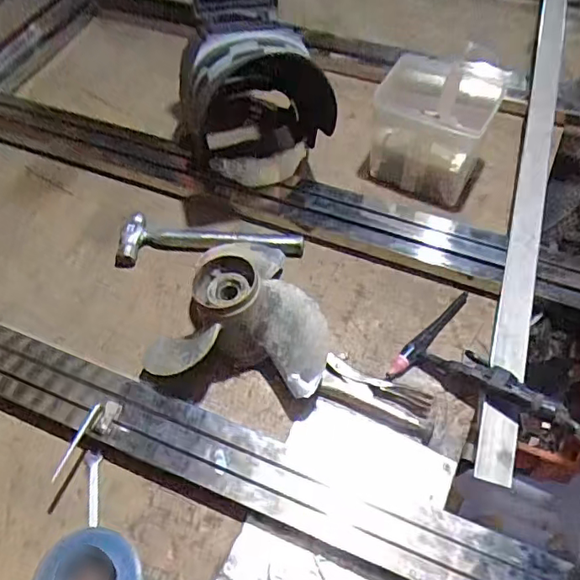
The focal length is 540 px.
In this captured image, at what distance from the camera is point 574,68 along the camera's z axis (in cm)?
111.4

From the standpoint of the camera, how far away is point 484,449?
2.077 ft

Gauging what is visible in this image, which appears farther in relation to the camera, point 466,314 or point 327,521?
point 466,314

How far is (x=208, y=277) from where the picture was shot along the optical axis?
2.078ft

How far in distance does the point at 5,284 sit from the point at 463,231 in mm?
647

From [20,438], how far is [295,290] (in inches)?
14.57

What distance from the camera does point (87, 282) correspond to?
757mm

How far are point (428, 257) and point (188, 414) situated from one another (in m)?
0.377

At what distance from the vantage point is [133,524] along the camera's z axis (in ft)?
1.964

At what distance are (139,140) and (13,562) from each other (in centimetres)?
56.7

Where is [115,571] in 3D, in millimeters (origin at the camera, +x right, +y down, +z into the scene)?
(-157, 253, 488)

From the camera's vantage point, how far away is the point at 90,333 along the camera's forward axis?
717 mm

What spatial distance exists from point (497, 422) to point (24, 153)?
30.38 inches

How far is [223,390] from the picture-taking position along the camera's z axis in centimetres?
67.7

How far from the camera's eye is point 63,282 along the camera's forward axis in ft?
2.492

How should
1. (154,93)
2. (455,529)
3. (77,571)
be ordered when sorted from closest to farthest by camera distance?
(77,571) < (455,529) < (154,93)

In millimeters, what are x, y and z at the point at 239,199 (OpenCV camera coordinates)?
(-74, -132, 792)

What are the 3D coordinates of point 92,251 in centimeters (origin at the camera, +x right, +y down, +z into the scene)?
(-28.3, -5.5, 77.6)

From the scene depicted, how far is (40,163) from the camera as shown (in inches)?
32.68

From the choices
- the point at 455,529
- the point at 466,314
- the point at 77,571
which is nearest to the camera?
the point at 77,571

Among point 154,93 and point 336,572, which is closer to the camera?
point 336,572

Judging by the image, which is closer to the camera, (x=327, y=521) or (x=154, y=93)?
(x=327, y=521)

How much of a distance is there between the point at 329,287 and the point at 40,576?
0.465 m
